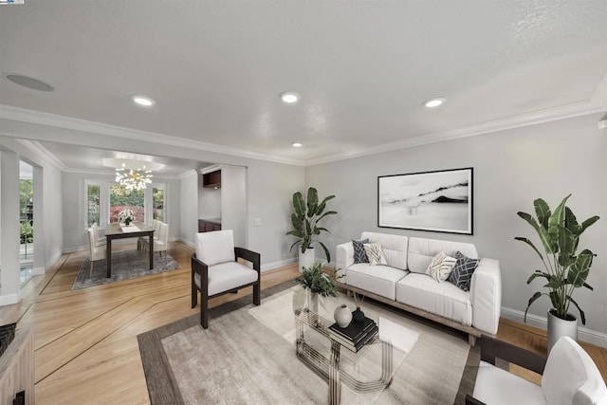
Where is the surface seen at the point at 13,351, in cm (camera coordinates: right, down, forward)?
(-149, 76, 109)

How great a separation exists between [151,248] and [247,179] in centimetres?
263

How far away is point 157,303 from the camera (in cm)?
308

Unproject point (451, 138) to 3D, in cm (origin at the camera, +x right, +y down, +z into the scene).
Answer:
(216, -92, 309)

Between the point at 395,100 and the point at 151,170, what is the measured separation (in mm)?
6331

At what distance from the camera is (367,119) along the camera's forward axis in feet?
8.68

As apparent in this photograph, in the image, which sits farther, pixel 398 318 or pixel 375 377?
pixel 398 318

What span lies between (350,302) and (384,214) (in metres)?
1.64

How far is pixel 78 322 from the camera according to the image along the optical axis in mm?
2580

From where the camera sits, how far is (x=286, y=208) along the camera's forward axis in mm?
4941

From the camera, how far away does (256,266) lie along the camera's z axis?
10.2 feet

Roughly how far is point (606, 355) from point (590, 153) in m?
2.00

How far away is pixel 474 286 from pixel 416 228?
1.33 m

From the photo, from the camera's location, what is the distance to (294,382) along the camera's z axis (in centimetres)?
175

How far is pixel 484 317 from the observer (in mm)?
2117

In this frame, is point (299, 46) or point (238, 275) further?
point (238, 275)

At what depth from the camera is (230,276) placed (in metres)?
2.80

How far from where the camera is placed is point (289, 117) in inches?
101

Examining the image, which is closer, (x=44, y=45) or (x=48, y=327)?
(x=44, y=45)

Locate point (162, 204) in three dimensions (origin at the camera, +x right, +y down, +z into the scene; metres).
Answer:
(-5.13, 0.07, 7.74)

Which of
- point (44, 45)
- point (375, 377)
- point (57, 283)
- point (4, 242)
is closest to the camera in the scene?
point (44, 45)

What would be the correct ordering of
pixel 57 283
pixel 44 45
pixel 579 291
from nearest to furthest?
1. pixel 44 45
2. pixel 579 291
3. pixel 57 283

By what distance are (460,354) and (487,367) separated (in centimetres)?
86
